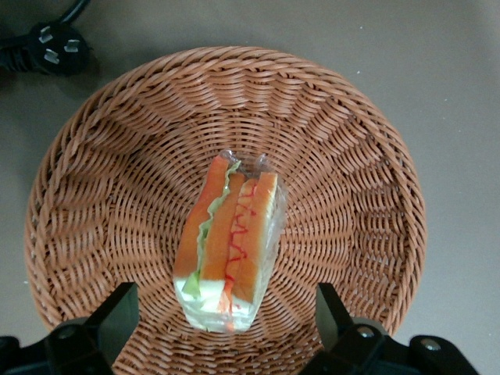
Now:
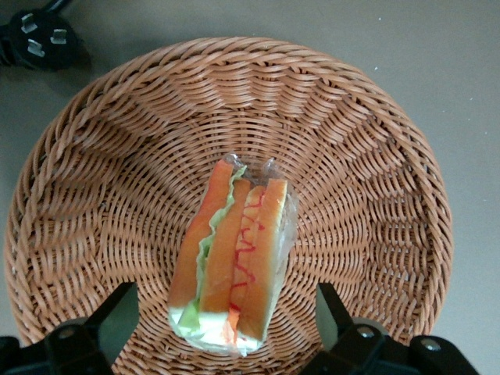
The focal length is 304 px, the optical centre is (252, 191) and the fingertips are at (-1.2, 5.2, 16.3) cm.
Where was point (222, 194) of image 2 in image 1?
[218, 185]
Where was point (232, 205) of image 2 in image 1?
[228, 195]
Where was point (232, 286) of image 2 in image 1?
[228, 261]
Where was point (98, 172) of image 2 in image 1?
[106, 167]
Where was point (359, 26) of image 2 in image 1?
[343, 34]
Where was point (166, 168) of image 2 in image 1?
[168, 163]
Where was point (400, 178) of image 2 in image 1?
[379, 171]
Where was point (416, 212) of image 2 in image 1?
[394, 202]
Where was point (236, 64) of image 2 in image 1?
[230, 70]
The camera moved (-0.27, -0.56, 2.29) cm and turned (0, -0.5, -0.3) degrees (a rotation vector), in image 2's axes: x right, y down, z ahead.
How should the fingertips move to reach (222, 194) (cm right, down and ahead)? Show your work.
Same point in image 1: (218, 185)
Lens distortion: small
Without the rotation = (218, 185) rotated by (0, 0.5, 0.3) degrees = (221, 185)
Shift in y = 185 - 194 = -9 px, too small to triangulate
Depth: about 18.3 cm
Right of the camera = (x - centre x) * depth / focal length = (222 - 252) * 18.3 / 304 = -1.8 cm
Down from the camera = (y - centre y) * depth / focal length = (194 - 191) * 18.3 / 304 = 0.2 cm
From the fingertips = (right, down, depth) - fingertips = (-1.8, 0.2, 18.3) - (-1.2, 5.2, 16.3) = (-0.6, -5.0, 2.0) cm
Between the fingers? no
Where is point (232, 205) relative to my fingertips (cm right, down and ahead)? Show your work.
Same point in image 1: (228, 195)
Lens distortion: small
Without the rotation = (228, 195) rotated by (0, 0.5, 0.3) degrees = (231, 195)
Shift in y = 195 - 205 = -10 px
Pixels from centre = 195 - 191 = 4 px
Depth = (focal length * move down - pixels from centre * move ahead) / shift = (304 * (-0.56) - 4 * 2.29) / (-10) = (-170.24 - 9.16) / (-10) = -179.4 / (-10) = 17.9 cm
Right of the camera = (x - centre x) * depth / focal length = (232 - 252) * 17.9 / 304 = -1.2 cm
Down from the camera = (y - centre y) * depth / focal length = (205 - 191) * 17.9 / 304 = 0.8 cm
From the fingertips = (right, down, depth) - fingertips = (-1.2, 0.8, 17.9) - (-1.2, 5.2, 16.3) = (0.0, -4.4, 1.6) cm
Between the fingers? no
